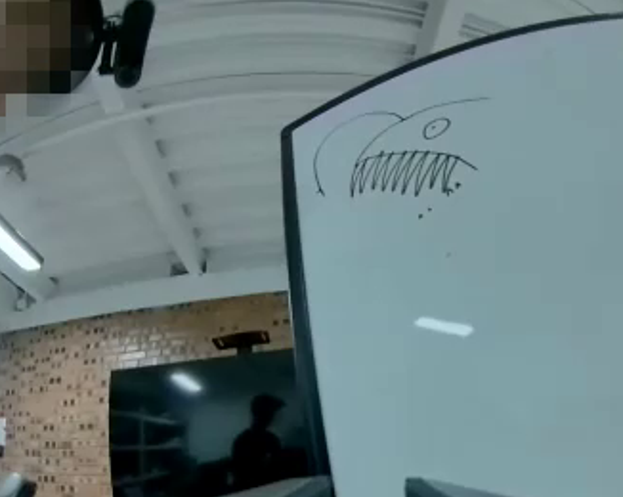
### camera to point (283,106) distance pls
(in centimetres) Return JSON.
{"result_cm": 166.0}

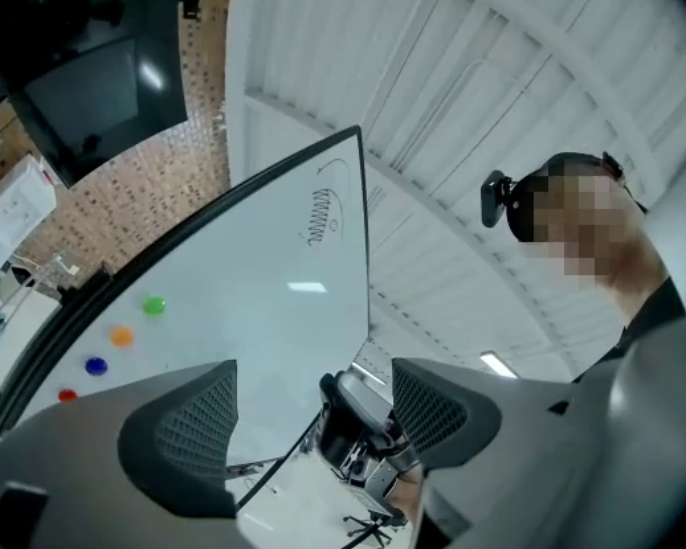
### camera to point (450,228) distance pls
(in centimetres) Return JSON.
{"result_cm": 162.0}

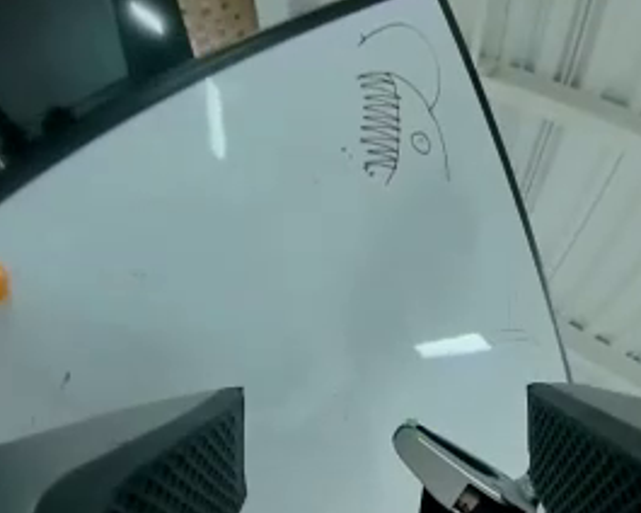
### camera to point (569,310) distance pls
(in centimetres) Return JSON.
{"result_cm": 233.7}

